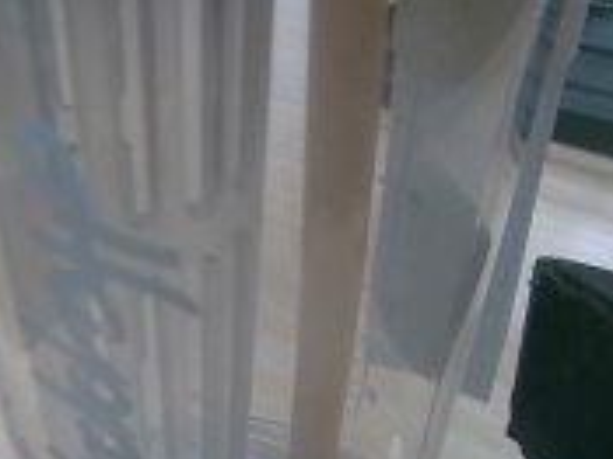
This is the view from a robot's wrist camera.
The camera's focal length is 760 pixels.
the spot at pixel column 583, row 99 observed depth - 29.4cm
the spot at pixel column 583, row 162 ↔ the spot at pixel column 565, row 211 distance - 3.3cm
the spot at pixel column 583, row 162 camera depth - 28.4cm
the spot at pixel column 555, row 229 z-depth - 25.1cm
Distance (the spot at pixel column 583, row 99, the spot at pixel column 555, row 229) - 6.6cm
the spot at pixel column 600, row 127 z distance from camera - 28.9cm
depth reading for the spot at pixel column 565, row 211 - 25.9cm
